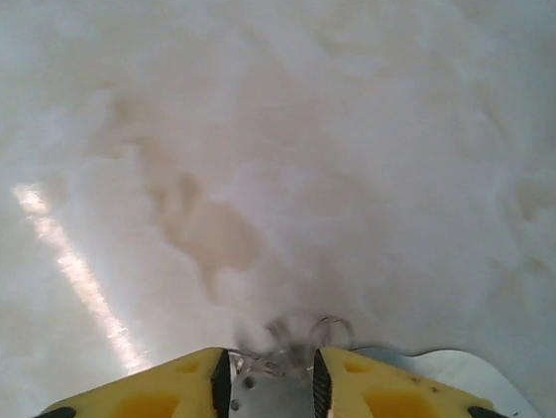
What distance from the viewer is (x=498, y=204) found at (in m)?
0.132

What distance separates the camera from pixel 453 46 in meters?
0.133

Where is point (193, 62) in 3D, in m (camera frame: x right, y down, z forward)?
(-0.029, -0.051, 0.137)

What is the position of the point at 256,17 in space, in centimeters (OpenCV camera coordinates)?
(-0.8, -6.6, 13.6)

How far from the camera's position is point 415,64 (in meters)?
0.134

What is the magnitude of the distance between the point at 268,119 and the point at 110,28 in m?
0.065

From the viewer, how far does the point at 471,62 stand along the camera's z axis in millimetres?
133

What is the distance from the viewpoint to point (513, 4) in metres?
0.132

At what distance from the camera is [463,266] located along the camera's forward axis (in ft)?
0.435

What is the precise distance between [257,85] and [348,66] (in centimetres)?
3.2

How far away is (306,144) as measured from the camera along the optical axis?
0.443 feet

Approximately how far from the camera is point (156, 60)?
13.7cm

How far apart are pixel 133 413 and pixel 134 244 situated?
0.076 m

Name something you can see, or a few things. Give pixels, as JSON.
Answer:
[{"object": "band", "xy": [297, 355]}]

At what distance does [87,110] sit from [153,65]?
2.9cm
